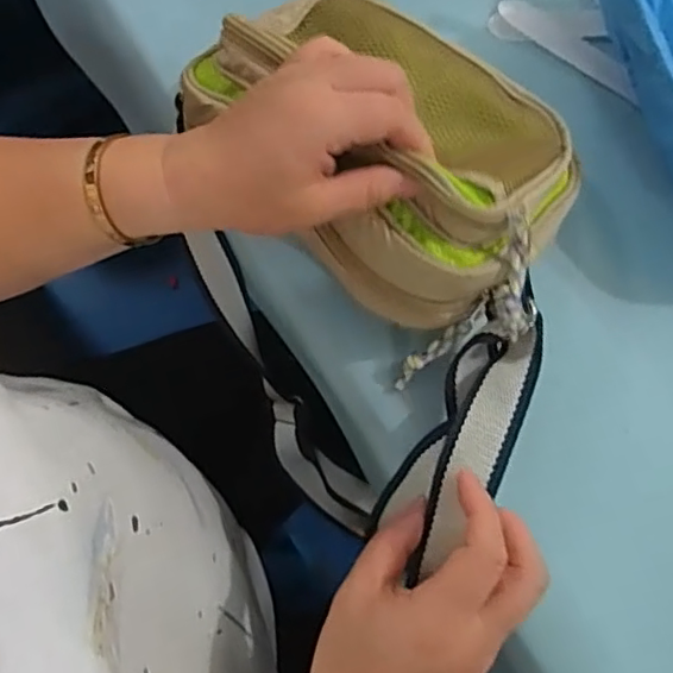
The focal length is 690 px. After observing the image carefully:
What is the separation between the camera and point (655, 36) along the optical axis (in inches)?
14.45

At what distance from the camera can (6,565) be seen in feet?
0.74

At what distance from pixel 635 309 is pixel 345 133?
0.712 feet

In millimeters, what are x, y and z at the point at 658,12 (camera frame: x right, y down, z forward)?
(183, -185, 370)

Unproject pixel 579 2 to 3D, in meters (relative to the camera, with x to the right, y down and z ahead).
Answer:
(0.175, -0.240, 0.468)

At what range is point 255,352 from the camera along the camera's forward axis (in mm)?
525

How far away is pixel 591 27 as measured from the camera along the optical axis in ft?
1.52

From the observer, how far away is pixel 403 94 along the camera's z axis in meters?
0.31

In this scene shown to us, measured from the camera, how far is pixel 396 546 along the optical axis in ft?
1.14

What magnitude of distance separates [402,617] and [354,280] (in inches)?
6.54

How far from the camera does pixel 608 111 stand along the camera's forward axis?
44.9 cm

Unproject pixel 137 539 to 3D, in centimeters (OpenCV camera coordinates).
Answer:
(-9.0, 9.0, 32.5)

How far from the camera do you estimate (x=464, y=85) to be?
0.40m

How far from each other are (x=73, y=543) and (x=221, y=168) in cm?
16.7

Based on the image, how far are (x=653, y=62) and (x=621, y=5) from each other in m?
0.04

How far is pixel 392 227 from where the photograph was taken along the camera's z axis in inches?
13.29
